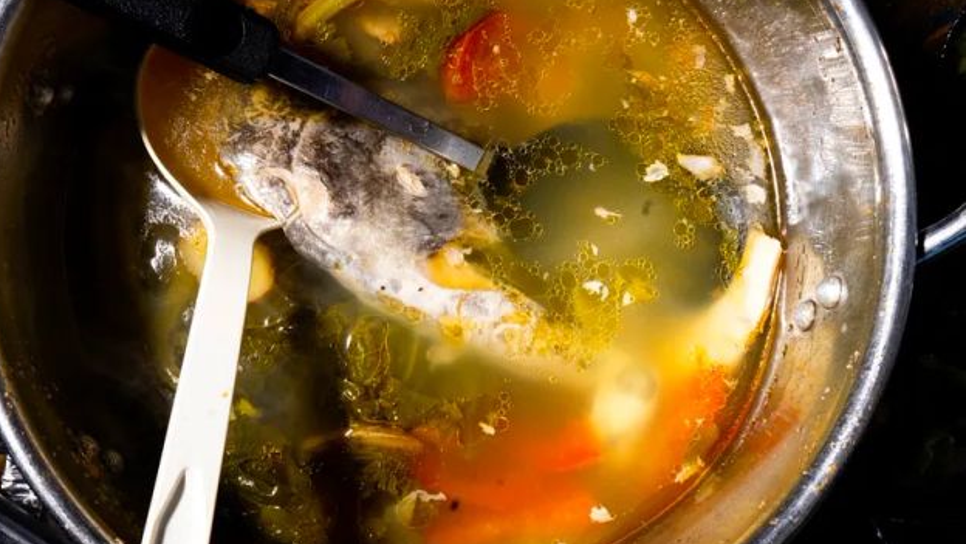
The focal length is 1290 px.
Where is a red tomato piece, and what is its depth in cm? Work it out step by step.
Location: (482, 62)
Endpoints: (455, 103), (510, 17)
Apparent size = sqrt((510 - 455)**2 + (103 - 17)**2) = 102 px
Actual size ~ 2.9 cm
Distance = focal length * actual size / apparent size = 1290 * 2.9 / 102 = 36.7 cm
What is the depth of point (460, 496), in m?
0.352
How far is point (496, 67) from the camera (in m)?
0.371
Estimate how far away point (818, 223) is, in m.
0.365
